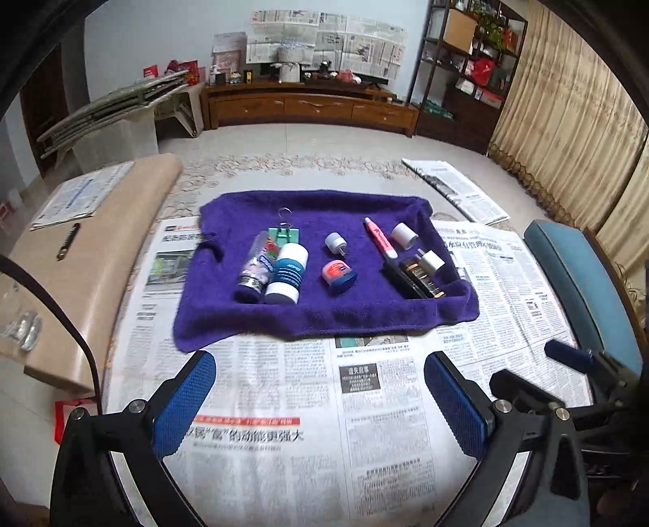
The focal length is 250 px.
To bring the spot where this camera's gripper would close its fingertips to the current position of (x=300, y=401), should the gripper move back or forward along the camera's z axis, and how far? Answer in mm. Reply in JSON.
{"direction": "forward", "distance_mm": 93}

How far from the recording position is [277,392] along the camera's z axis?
22.6 cm

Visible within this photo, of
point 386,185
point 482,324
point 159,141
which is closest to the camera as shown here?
point 482,324

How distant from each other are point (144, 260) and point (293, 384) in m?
0.28

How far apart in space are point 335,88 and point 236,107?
789mm

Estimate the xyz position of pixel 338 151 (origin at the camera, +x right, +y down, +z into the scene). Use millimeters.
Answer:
(119, -863, 1486)

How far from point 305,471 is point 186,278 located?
0.24 meters

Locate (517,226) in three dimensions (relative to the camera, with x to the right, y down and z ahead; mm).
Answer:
(1388, -397, 1316)

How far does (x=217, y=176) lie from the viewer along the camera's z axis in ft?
1.46

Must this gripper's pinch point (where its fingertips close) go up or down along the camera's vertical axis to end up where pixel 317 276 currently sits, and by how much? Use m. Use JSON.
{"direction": "up", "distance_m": 0.042}

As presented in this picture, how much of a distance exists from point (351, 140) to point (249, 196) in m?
1.62

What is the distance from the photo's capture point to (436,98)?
74.17 inches

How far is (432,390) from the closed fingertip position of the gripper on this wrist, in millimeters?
62

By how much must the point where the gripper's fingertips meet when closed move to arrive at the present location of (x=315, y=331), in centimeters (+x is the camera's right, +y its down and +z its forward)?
(-0.5, 1.7, 12.8)

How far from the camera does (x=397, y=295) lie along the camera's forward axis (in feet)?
1.01

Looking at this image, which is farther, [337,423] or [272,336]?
[272,336]

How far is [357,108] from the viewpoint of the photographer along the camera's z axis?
167.6 centimetres

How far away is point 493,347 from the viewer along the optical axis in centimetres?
27.7

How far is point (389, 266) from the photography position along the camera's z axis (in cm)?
31.6

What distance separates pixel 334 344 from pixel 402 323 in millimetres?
80

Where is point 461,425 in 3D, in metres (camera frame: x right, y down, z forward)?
(0.051, 0.052, 0.068)

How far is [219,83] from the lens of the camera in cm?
137.3

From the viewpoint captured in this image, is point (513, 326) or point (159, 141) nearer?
point (513, 326)

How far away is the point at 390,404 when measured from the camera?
0.749ft

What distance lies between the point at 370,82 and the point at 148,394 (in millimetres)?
2378

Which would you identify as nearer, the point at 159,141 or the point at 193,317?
the point at 193,317

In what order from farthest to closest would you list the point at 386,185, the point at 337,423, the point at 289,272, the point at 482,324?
the point at 386,185, the point at 482,324, the point at 289,272, the point at 337,423
